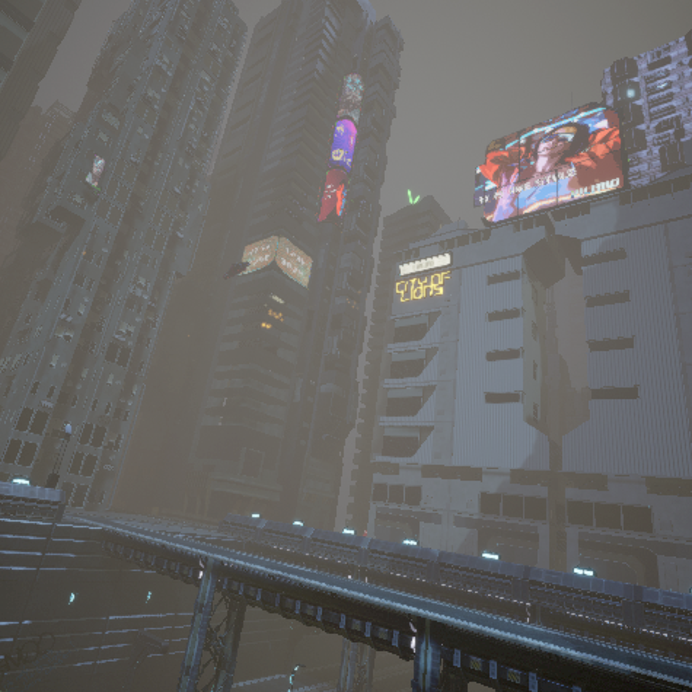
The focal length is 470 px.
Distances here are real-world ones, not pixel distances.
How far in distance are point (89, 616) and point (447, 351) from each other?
173 feet

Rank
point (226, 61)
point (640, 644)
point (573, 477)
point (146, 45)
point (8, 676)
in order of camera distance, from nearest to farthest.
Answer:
1. point (640, 644)
2. point (8, 676)
3. point (573, 477)
4. point (146, 45)
5. point (226, 61)

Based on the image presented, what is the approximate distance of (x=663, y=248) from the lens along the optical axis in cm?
5729

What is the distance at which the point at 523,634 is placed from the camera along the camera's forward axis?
17529 mm

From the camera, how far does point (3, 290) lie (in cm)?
5632

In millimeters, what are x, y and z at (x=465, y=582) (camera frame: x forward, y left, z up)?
(32285, -8074, -16106)

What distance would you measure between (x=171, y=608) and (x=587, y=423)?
47323 mm

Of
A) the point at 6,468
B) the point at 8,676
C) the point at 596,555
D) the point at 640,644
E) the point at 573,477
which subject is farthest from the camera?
the point at 573,477

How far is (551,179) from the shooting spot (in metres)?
69.5

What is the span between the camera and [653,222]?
59.1m

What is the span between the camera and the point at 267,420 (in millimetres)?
69128

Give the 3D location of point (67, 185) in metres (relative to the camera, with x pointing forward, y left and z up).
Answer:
(49.60, 30.54, 17.53)

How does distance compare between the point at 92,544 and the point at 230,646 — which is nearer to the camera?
the point at 230,646

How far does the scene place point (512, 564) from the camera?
3138 centimetres

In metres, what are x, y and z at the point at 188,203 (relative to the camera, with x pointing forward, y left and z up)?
(62.41, 21.51, 19.40)

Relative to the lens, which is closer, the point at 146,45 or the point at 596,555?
the point at 596,555

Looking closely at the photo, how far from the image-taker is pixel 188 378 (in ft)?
234

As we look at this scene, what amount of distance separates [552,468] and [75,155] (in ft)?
217

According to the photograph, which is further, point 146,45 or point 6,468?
point 146,45

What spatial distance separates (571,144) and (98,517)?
76703 mm

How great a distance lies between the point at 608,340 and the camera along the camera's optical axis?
2258 inches

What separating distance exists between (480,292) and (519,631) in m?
56.7

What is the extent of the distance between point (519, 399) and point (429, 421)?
12617 millimetres
